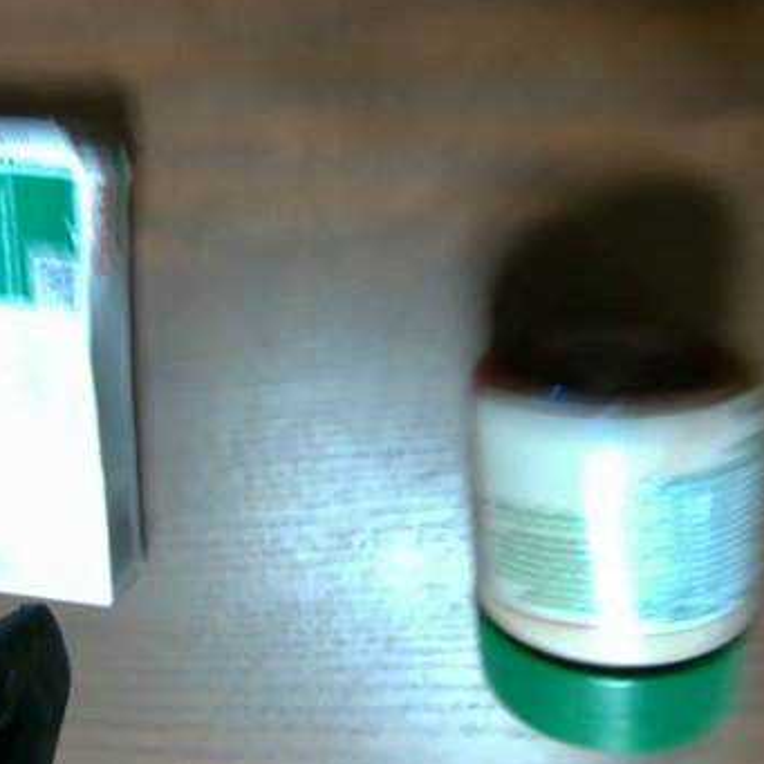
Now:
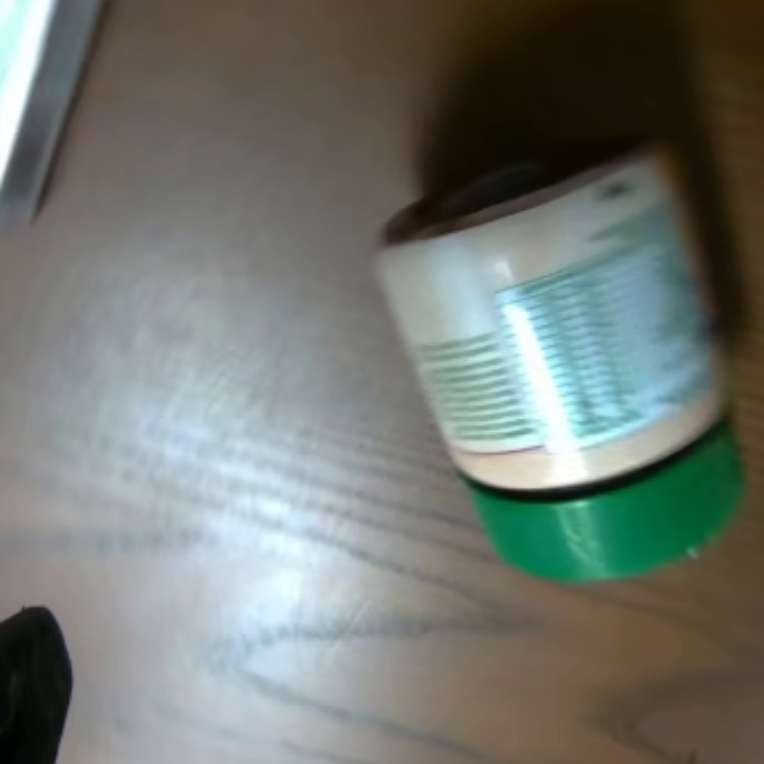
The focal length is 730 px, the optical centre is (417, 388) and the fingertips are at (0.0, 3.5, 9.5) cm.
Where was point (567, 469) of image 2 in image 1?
[615, 651]
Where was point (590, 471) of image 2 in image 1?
[648, 656]
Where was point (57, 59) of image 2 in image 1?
[116, 451]
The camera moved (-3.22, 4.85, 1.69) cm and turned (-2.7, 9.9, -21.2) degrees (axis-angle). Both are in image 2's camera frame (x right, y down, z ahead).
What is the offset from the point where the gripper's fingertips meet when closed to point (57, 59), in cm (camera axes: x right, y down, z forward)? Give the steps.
In image 1: (116, 451)
Lens distortion: small
Without the rotation = (116, 451) rotated by (2.7, -9.9, 21.2) degrees = (-38, 273)
Disparity in y = 273 - 59 = 214 px
Pixels from centre = 273 - 388 = -115 px
Depth = (focal length * move down - pixels from centre * move ahead) / disparity = (730 * 4.85 - (-115) * 1.69) / 214 = (3540.5 - (-194.35)) / 214 = 3734.85 / 214 = 17.5 cm
Right of the camera ≈ -8.8 cm
Down from the camera ≈ -8.0 cm
Offset = (right, down, depth) - fingertips = (-8.8, -8.0, 17.5) - (0.0, 3.5, 9.5) = (-8.8, -11.5, 8.0) cm
Between the fingers? no
